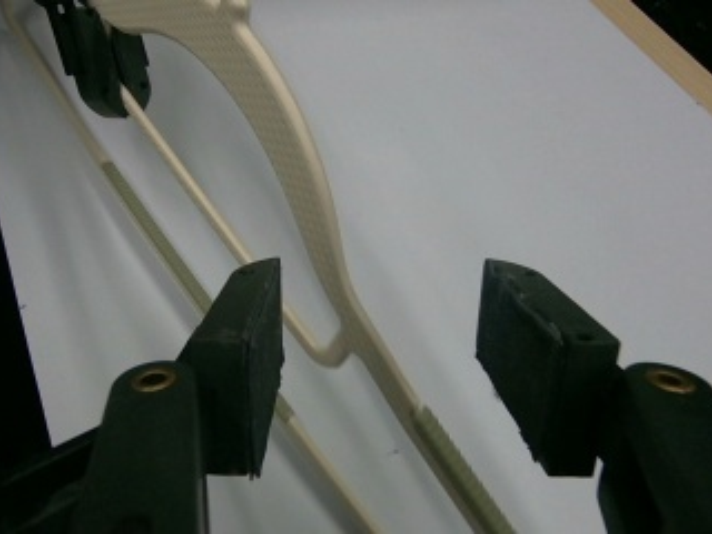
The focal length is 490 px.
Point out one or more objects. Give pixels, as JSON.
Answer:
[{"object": "hanger", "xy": [299, 212]}]

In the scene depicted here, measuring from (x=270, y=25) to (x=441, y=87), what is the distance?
129 millimetres

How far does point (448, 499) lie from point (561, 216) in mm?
187

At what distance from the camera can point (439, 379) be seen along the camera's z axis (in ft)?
0.744

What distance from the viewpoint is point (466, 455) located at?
21.1 cm

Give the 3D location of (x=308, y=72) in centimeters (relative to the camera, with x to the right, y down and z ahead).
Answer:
(-3.2, -13.0, 32.2)

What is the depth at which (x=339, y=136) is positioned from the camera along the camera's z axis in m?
0.296

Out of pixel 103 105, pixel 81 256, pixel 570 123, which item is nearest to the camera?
pixel 103 105

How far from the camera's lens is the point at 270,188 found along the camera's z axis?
0.263 meters

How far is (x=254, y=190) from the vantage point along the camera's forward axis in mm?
260

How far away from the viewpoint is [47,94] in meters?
0.263

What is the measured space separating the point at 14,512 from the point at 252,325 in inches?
1.53

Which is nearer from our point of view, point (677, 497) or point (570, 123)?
point (677, 497)

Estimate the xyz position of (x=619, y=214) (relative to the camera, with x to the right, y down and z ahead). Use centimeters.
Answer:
(17.0, -3.4, 31.7)

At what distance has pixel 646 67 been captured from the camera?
42.9 cm

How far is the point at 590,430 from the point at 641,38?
1.667ft

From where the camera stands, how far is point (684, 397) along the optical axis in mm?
67

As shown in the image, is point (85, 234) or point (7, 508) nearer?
point (7, 508)
